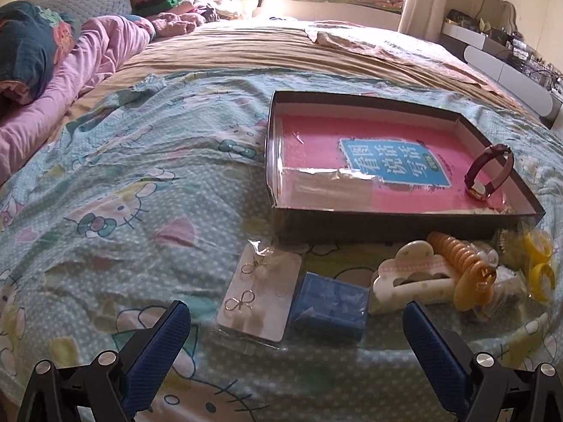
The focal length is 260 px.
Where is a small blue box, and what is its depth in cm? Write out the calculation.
Position in the image: (329, 304)
Edge pixels: (295, 298), (366, 317)
Apparent span = √((366 − 295)² + (317 − 298)²) = 73 px
Actual span ≈ 4.3 cm
Distance = focal length × actual span / apparent span = 260 × 4.3 / 73 = 15.3 cm
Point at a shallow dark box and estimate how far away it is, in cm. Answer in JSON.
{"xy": [406, 227], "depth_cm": 18.9}
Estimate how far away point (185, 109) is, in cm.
36.5
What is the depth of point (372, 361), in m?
0.134
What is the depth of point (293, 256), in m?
0.183
